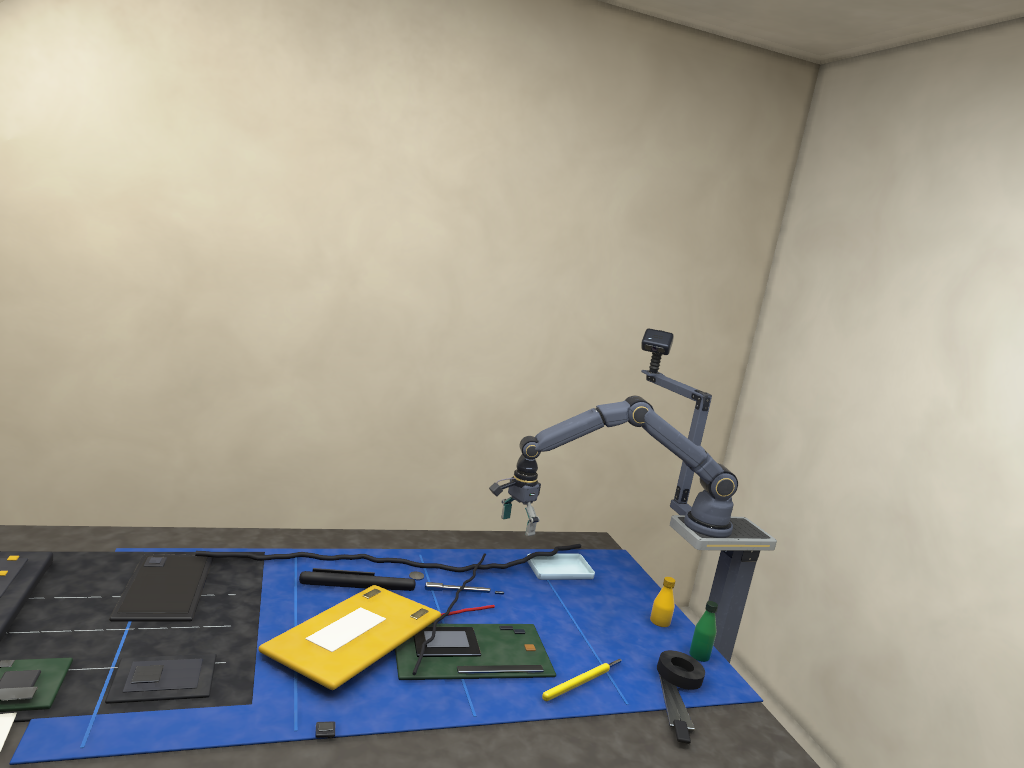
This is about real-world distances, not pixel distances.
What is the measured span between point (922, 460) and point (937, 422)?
0.453 feet

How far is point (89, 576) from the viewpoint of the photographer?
1.65m

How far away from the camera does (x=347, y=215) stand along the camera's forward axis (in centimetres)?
250.1

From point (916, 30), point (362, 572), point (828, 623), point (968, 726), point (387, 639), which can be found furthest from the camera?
point (828, 623)

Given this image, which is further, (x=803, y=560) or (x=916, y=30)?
(x=803, y=560)

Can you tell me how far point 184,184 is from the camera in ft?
7.62

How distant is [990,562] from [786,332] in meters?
1.21

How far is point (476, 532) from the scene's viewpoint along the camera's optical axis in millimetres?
2231

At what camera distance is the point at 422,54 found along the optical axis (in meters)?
2.43

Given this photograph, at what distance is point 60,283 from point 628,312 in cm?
211.4

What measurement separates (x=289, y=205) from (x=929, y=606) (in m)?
2.55

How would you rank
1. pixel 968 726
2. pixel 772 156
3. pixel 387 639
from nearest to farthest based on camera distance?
pixel 387 639
pixel 968 726
pixel 772 156

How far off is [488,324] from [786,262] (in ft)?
4.42

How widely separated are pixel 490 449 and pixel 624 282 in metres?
0.91

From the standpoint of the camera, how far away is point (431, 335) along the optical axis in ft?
8.89

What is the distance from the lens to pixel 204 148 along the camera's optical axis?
2.31m

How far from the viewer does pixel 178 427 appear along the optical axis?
252.4cm

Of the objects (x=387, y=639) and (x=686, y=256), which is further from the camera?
(x=686, y=256)

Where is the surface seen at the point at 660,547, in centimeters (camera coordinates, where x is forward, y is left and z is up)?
(332.2, -72.1, -79.4)

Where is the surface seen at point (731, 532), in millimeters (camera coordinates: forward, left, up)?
(1894, -608, -411)

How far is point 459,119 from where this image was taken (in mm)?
2526

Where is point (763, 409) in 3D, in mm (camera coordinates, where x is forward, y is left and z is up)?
(3057, -1124, -114)

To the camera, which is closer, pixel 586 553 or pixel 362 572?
pixel 362 572
